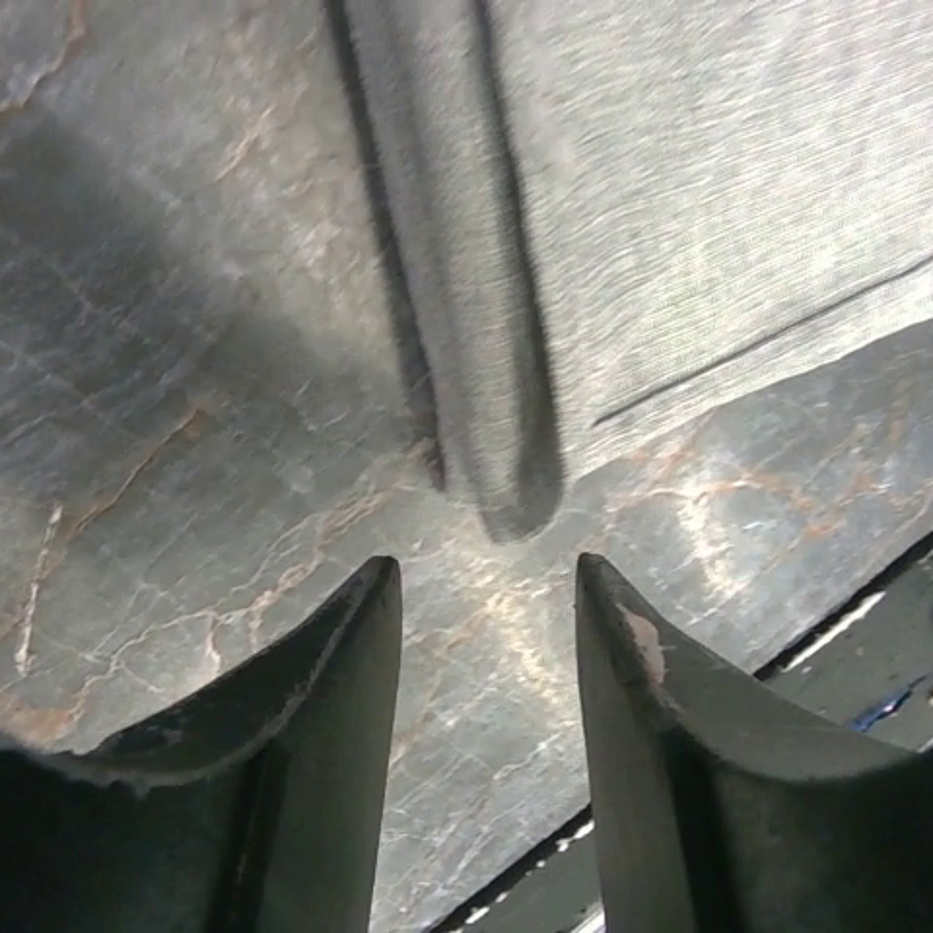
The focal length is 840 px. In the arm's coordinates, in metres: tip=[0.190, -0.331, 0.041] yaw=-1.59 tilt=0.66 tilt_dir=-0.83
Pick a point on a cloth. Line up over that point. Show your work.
Cloth: pixel (714, 183)
Spot straight below the gripper: (411, 503)
Offset right in the image ~ 0.069 m
Offset up in the image ~ 0.059 m
Image right, in the arm's axes = (cos(yaw), sin(yaw)) = (cos(-1.59), sin(-1.59)) = (-0.019, -1.000)
Image up, in the arm's axes = (-sin(yaw), cos(yaw)) = (1.000, -0.019)
Move = offset right * image right + offset up * image up = 0.069 * (-0.019, -1.000) + 0.059 * (1.000, -0.019) = (0.058, -0.070) m
Goal = tip + move = (0.190, -0.331) + (0.058, -0.070) = (0.248, -0.401) m
Distance to move = sqrt(0.058**2 + (-0.070)**2) = 0.091 m
Lined up before moving (within 0.02 m)? 0.091 >= 0.02, so no
